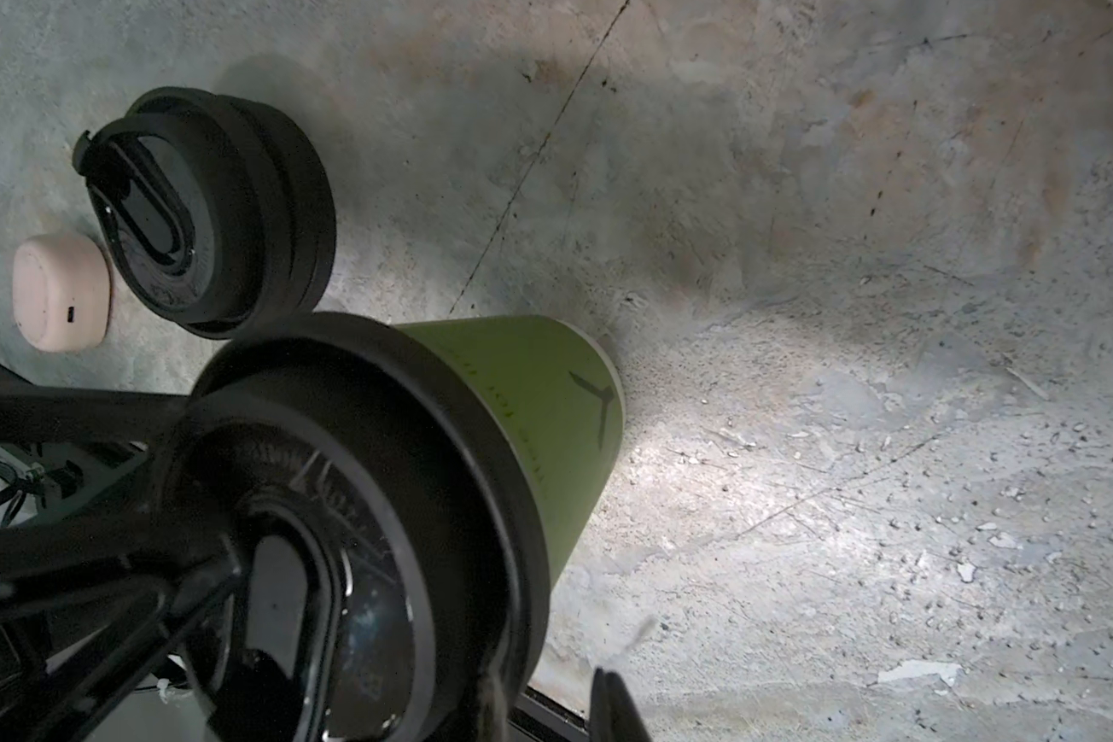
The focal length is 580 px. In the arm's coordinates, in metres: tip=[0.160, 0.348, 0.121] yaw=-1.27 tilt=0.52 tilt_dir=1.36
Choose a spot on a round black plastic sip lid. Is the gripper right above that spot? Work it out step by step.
Round black plastic sip lid: pixel (337, 563)
Spot straight below the gripper: (555, 672)
Offset right in the image ≈ -0.032 m
Offset up in the image ≈ 0.021 m
Image right, in the arm's axes = (cos(yaw), sin(yaw)) = (cos(-1.27), sin(-1.27)) = (0.296, -0.955)
Image up, in the arm's axes = (-sin(yaw), cos(yaw)) = (0.955, 0.296)
Move = offset right × image right + offset up × image up = -0.032 × (0.296, -0.955) + 0.021 × (0.955, 0.296) = (0.011, 0.037) m
Target = tip + move = (0.160, 0.348) + (0.011, 0.037) = (0.171, 0.385) m
Distance to move = √(0.011² + 0.037²) = 0.039 m
Lined up (within 0.02 m)? 0.039 ≥ 0.02, so no
